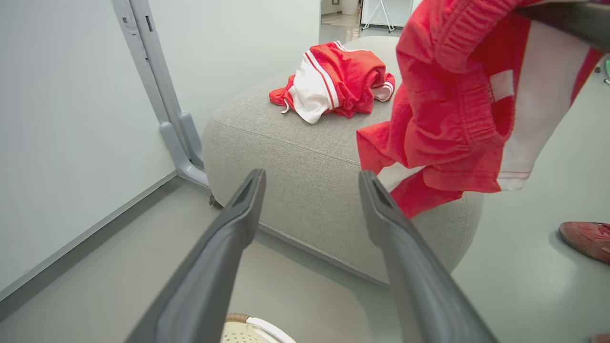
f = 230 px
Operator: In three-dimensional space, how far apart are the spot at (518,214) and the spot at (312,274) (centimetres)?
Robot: 62.1 cm
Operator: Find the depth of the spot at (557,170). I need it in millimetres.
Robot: 801 mm
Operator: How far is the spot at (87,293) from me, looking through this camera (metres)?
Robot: 0.508 m
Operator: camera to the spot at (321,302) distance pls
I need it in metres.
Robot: 0.499 m
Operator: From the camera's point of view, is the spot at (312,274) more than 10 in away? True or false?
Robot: true
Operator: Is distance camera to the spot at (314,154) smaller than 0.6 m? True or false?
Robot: true
